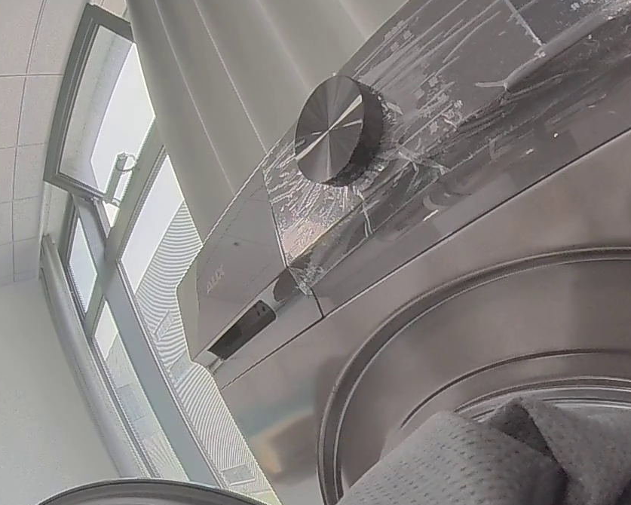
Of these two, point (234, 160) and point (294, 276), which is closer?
point (294, 276)

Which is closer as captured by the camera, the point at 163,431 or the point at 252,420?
the point at 252,420

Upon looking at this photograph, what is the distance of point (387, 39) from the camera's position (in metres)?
0.200

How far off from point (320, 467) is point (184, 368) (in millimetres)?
2220

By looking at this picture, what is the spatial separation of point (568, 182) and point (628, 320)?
67mm

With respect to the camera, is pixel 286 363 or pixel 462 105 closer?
pixel 462 105

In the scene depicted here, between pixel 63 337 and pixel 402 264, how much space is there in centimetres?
373.5

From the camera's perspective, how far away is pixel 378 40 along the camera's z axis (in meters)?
0.205

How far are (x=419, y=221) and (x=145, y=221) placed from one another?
2.349m

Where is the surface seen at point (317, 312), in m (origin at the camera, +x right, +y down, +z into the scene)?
(0.001, 0.039, 0.257)

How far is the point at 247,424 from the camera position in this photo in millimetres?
369

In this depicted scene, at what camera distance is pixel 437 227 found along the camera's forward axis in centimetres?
18.6

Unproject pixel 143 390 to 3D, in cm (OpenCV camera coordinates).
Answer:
(-121.3, 88.6, 255.3)

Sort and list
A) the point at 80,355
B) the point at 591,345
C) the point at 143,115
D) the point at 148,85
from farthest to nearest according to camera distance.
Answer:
the point at 80,355
the point at 143,115
the point at 148,85
the point at 591,345

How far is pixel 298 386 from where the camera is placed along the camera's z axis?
0.293m

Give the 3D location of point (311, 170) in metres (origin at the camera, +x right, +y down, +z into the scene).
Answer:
(-0.003, -0.045, 0.221)

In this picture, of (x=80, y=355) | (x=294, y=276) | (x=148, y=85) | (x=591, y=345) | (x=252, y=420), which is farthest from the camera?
(x=80, y=355)

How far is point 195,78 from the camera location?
123.7 centimetres

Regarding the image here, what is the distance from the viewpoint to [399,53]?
192 millimetres

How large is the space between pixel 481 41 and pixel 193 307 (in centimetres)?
33.2

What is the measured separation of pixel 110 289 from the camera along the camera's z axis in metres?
2.666

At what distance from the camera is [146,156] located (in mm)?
2113

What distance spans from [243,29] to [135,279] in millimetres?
1929
